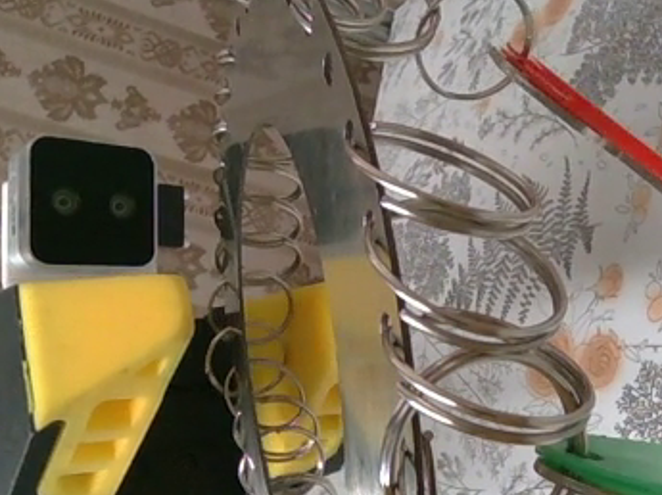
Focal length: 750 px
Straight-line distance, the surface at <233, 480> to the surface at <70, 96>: 62.2cm.
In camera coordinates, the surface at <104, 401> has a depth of 16.8cm.
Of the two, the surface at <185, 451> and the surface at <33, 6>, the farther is the surface at <33, 6>.
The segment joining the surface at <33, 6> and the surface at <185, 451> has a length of 66.4cm.
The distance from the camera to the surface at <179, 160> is 79.2cm.
